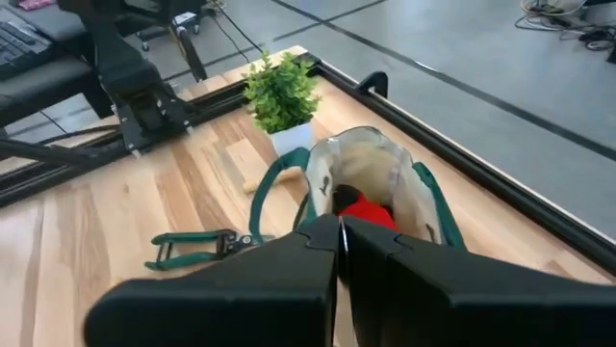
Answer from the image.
### Pick the farther one: pixel x=134, y=172 or pixel x=28, y=57. Format: JSON
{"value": "pixel x=28, y=57"}

### How far is pixel x=522, y=218 from me, looking through this camera? I need it in centimeters. Format: JSON
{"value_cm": 39.1}

### how far away is pixel x=319, y=32 from the camera in this shot
I need it in centimeters. Format: JSON
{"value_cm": 308.9}

